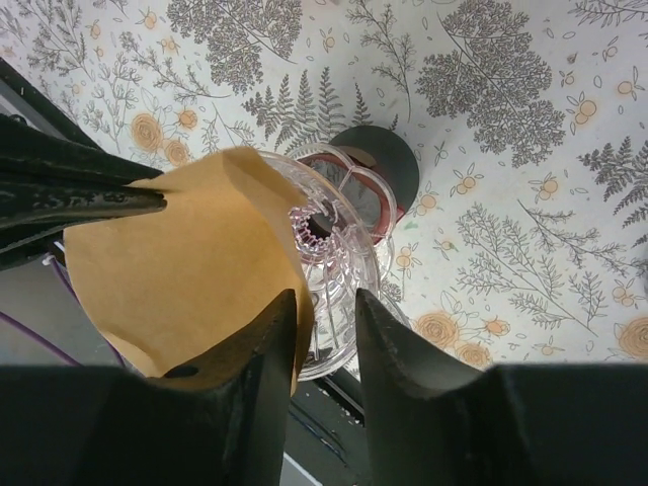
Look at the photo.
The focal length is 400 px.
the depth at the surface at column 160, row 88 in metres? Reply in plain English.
Judging by eye, the surface at column 160, row 88 is 0.391 m from the camera.
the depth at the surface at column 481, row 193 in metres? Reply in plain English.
Judging by eye, the surface at column 481, row 193 is 0.328 m from the camera.
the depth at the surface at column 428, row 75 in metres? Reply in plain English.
Judging by eye, the surface at column 428, row 75 is 0.311 m from the camera.
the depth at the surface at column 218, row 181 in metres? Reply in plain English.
Judging by eye, the surface at column 218, row 181 is 0.112 m from the camera.
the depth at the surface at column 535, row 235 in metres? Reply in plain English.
Judging by eye, the surface at column 535, row 235 is 0.326 m from the camera.
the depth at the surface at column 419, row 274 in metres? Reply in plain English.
Judging by eye, the surface at column 419, row 274 is 0.370 m from the camera.
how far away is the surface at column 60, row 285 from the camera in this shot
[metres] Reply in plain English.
Relative to the camera, the surface at column 60, row 285 sits at a depth of 0.540 m.
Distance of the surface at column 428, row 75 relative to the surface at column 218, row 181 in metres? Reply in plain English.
The segment joining the surface at column 218, row 181 and the surface at column 428, row 75 has a length of 0.256 m.
